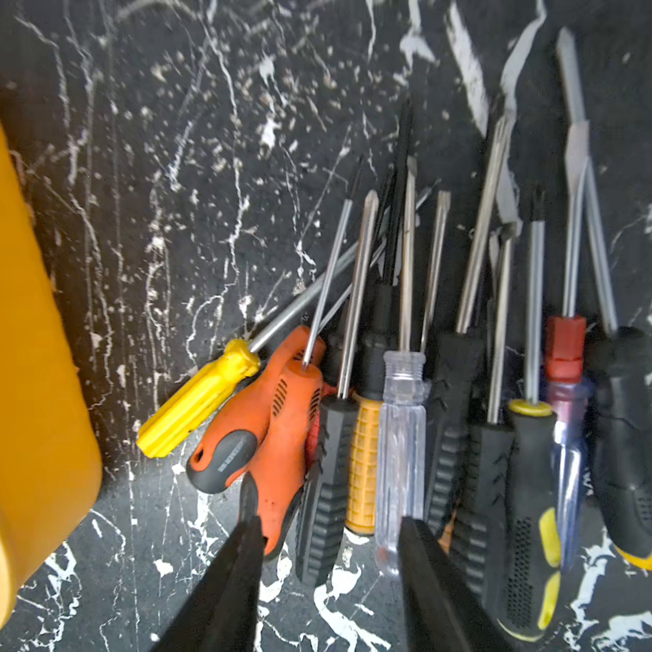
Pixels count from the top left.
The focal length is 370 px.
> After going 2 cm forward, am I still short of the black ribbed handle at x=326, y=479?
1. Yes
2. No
1.
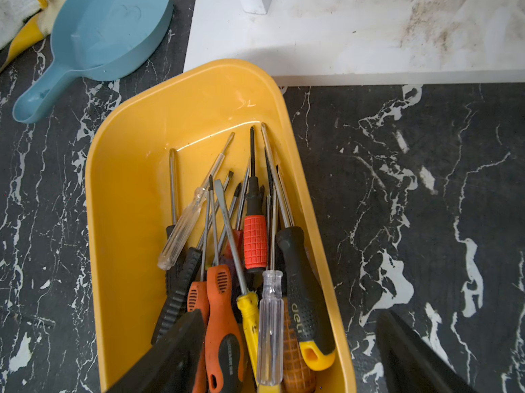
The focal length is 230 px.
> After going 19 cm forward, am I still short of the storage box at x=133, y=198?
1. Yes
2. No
2.
